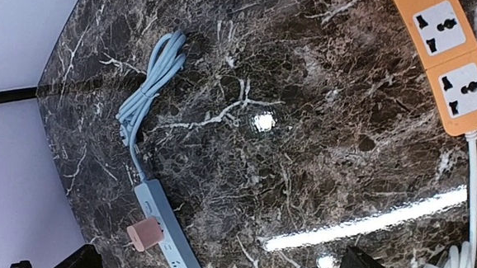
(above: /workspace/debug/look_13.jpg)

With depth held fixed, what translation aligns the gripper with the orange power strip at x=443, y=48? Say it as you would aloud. Right sixteen centimetres; up seven centimetres
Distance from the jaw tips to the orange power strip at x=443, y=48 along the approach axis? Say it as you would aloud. Eleven centimetres
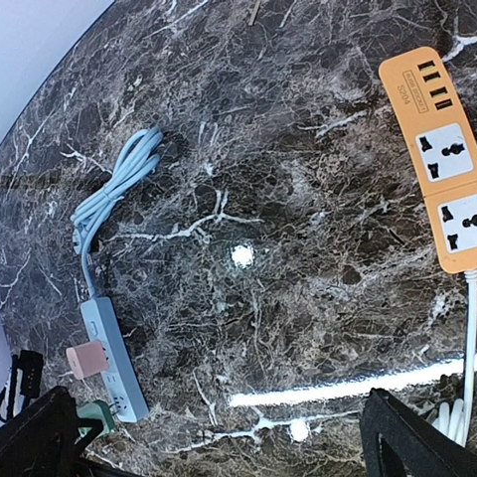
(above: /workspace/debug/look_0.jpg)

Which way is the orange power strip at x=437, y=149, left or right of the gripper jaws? Right
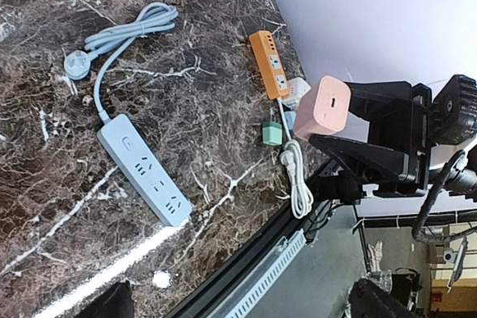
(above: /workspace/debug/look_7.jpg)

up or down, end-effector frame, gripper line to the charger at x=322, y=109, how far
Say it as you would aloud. Up three centimetres
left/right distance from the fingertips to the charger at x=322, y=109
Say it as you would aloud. Right six centimetres
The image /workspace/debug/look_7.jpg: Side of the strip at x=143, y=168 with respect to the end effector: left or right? Left
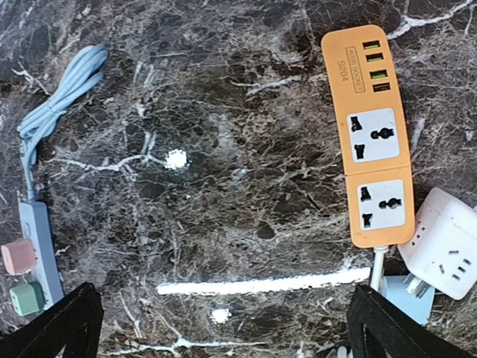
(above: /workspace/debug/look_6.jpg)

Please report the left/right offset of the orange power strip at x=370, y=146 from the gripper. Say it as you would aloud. Right ten centimetres
